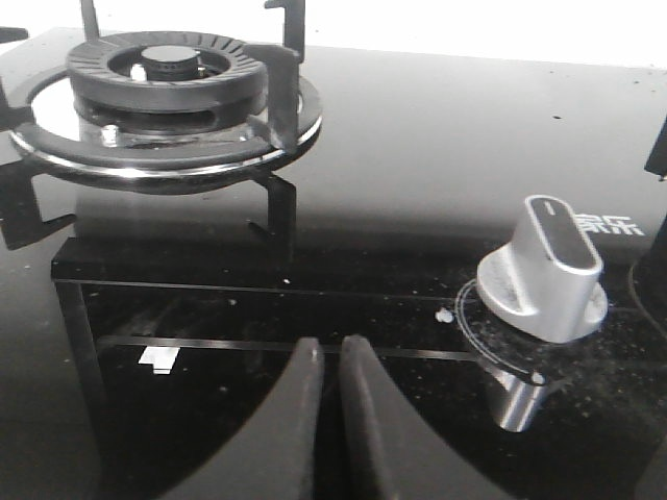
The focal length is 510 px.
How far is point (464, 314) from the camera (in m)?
0.185
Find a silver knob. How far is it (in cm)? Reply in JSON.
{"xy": [538, 283], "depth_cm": 16.0}
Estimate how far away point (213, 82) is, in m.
0.270
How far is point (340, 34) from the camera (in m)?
0.551
